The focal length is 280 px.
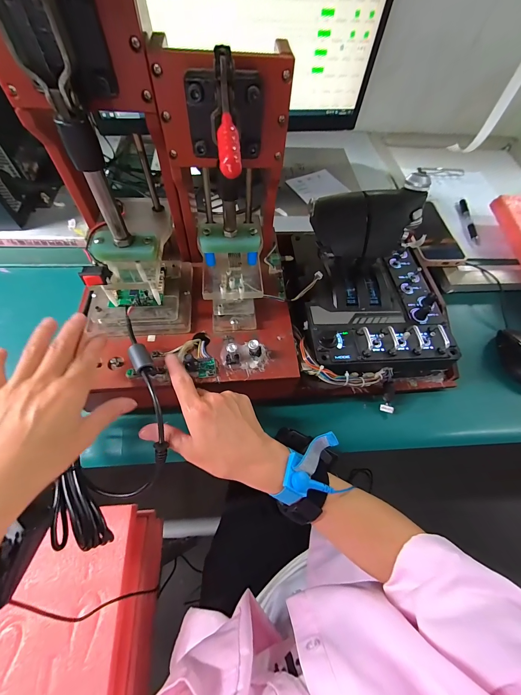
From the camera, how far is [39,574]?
35.3cm

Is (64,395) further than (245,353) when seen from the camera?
No

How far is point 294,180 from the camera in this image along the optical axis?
58.7 centimetres

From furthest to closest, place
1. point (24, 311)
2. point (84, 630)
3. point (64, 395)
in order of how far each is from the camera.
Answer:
point (24, 311) → point (84, 630) → point (64, 395)

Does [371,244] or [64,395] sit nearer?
[64,395]

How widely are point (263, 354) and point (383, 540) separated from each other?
21.1cm

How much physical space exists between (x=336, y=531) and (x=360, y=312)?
24.8 centimetres

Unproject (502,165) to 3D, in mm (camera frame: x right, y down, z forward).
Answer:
(629, -475, 717)

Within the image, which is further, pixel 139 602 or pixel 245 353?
pixel 139 602

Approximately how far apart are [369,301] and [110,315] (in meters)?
0.31

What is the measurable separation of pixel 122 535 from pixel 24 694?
0.16 metres

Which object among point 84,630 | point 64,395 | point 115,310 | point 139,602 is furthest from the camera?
point 139,602

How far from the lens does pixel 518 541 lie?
1026 mm

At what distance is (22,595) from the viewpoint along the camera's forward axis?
1.120 ft

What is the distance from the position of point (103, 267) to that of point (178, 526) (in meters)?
0.91

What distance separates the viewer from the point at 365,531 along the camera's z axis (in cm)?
26.5

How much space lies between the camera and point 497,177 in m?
0.73

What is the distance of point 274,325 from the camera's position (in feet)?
1.07

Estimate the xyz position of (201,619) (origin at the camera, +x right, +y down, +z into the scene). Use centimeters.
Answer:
(-8.0, 36.9, 37.5)

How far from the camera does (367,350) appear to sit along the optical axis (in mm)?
317

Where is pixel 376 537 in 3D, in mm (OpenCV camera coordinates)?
(109, 178, 259)

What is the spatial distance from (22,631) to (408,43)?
1183mm

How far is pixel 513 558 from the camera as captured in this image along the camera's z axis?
104.1 cm
